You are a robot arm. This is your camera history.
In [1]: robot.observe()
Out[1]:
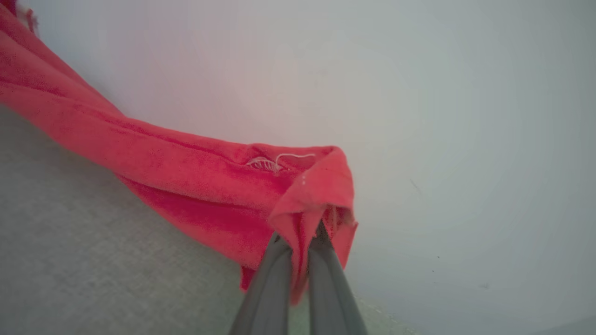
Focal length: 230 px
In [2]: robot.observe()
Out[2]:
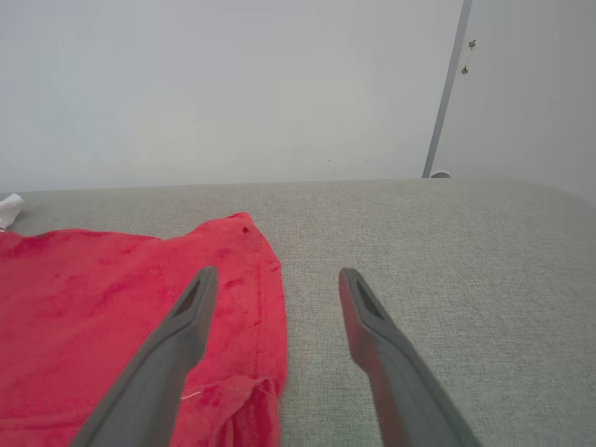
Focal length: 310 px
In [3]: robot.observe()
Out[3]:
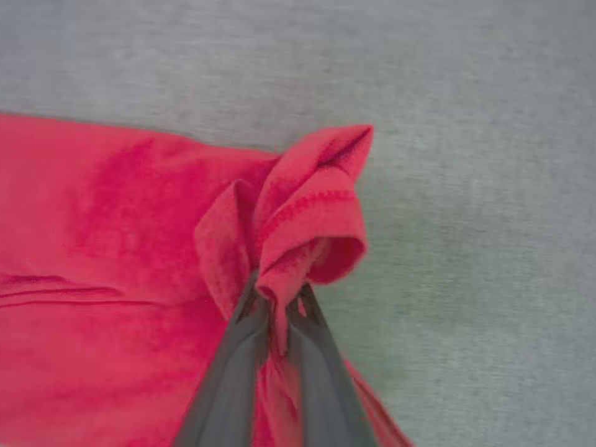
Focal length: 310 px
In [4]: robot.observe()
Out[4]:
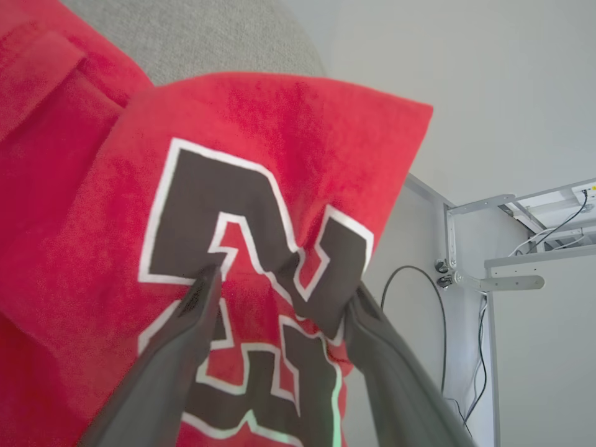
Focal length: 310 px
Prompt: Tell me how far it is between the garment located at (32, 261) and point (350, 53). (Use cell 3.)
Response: approx. 16.9 cm

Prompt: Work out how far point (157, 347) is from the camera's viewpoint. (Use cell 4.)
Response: approx. 7.5 cm

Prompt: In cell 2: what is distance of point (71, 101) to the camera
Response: approx. 47.3 cm

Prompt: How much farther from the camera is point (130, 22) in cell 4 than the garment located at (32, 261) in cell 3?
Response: 4.8 cm

